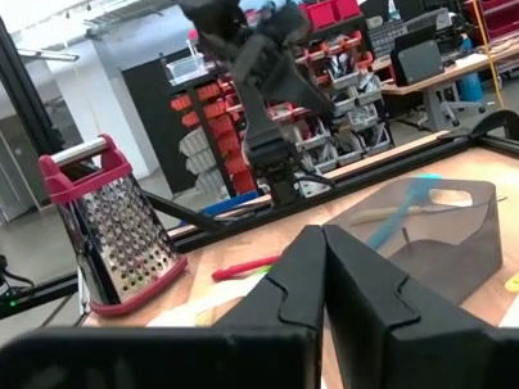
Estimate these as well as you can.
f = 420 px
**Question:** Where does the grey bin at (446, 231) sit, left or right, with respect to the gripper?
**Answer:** Right, as far as I can tell.

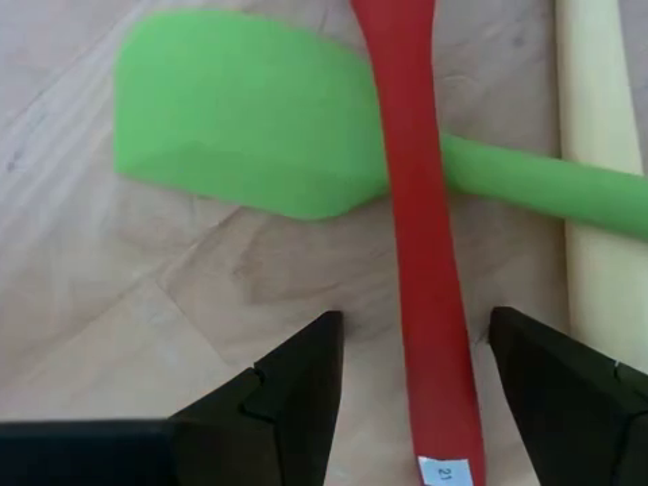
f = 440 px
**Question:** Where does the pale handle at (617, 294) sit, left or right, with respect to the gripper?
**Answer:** Right, as far as I can tell.

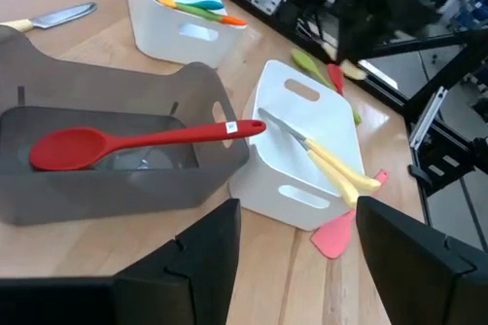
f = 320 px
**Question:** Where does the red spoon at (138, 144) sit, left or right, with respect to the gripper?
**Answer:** Left, as far as I can tell.

